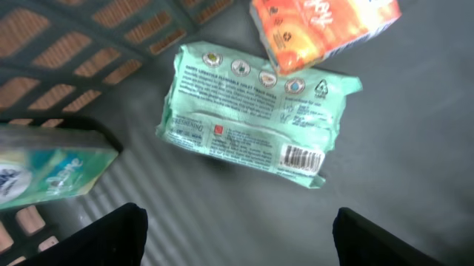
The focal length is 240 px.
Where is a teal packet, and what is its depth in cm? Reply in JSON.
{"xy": [255, 118], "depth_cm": 15.6}
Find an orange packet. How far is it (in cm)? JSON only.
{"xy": [309, 29], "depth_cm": 13.9}
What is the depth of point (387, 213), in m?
0.179
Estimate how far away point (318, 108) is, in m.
0.155
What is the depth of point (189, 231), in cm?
19.7
